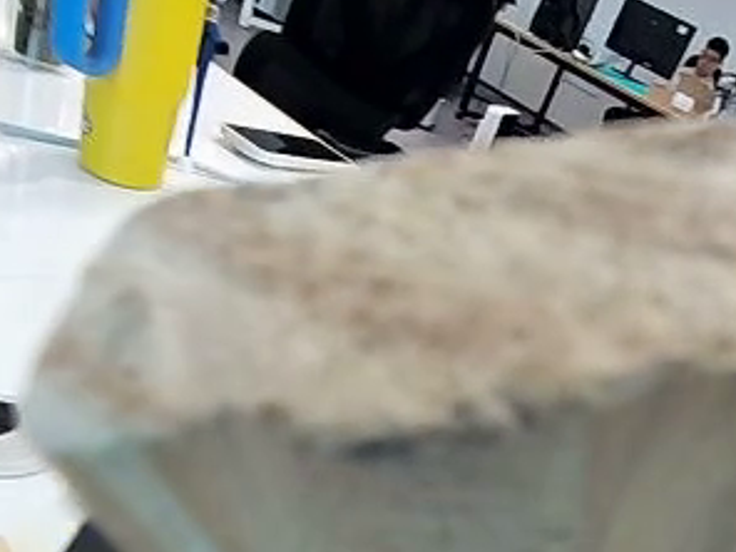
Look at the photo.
the spot at (215, 217)/the spot at (75, 133) farther from lens: spot at (75, 133)
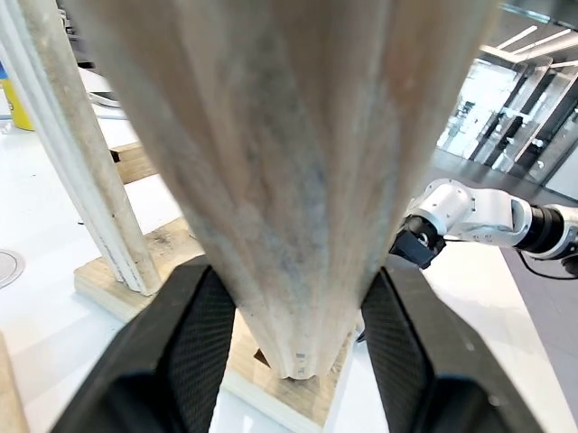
the spot at (197, 310)/the spot at (47, 95) farther from lens: spot at (47, 95)
